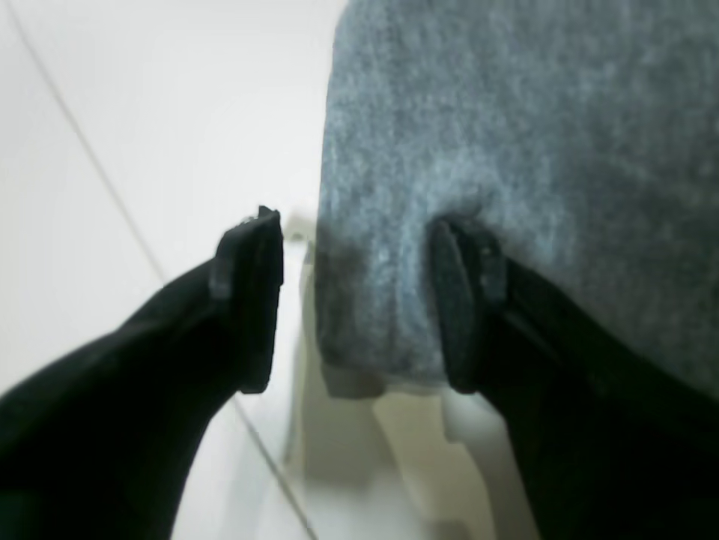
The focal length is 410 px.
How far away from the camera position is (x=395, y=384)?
0.113 m

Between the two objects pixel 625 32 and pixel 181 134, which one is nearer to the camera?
pixel 625 32

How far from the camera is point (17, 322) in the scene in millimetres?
162

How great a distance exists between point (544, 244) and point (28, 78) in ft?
0.728

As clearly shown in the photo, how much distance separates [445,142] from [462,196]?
0.016 meters

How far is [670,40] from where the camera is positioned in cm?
10.6

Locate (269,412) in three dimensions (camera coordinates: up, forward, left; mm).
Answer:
(-43, 124, 27)

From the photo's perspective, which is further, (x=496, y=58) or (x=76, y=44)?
(x=76, y=44)

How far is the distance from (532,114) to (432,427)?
90mm

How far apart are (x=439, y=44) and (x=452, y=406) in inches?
4.04

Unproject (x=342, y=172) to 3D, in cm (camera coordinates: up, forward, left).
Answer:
(2.9, 12.0, 0.5)

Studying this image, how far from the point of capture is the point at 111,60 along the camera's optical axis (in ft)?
0.539

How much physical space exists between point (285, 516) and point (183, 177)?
0.116 metres

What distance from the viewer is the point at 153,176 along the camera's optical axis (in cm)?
15.0

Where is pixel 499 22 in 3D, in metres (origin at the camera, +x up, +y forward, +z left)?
(0.070, 0.115, -0.040)

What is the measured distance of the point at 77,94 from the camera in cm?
16.7

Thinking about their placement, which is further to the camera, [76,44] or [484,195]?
[76,44]

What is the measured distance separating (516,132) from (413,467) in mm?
96

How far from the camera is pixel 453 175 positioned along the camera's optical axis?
11.5cm

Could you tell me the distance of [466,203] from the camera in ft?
0.372

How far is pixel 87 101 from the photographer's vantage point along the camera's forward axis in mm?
165
